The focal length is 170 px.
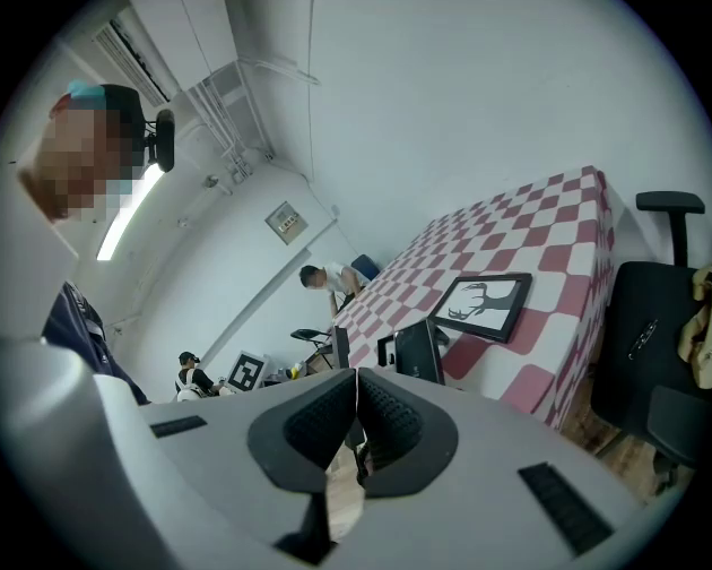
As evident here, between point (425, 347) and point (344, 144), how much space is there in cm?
156.1

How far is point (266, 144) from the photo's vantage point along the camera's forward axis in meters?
1.975

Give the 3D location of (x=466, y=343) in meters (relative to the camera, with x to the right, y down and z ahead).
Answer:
(0.205, 0.109, 0.277)

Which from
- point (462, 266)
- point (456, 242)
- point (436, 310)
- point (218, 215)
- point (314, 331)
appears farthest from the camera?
point (218, 215)

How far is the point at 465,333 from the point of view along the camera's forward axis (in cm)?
29.4

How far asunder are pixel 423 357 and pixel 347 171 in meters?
1.721

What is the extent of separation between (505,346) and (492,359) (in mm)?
30

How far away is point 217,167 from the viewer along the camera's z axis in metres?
1.701

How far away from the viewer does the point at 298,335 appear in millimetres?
1698

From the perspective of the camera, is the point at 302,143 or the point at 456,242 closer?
the point at 456,242

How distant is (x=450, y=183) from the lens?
785 mm

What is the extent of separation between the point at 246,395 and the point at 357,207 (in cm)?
206.6

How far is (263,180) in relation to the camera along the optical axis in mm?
2324

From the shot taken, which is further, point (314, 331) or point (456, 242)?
point (314, 331)

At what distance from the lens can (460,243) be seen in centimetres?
57.5

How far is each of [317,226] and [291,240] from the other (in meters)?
0.459

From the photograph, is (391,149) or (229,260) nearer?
(391,149)

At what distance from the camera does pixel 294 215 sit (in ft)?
8.168

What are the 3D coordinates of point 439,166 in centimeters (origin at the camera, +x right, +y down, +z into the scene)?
(44.4, -63.4, 75.3)

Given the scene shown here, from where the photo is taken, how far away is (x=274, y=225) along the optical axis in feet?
7.993

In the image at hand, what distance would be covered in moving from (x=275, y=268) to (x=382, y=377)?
2.740 metres

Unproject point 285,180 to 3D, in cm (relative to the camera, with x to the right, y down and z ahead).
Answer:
(-114.6, -169.0, 239.9)

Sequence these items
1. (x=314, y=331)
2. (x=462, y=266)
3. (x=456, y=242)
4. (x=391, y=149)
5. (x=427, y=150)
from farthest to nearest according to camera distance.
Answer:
(x=314, y=331) → (x=391, y=149) → (x=427, y=150) → (x=456, y=242) → (x=462, y=266)
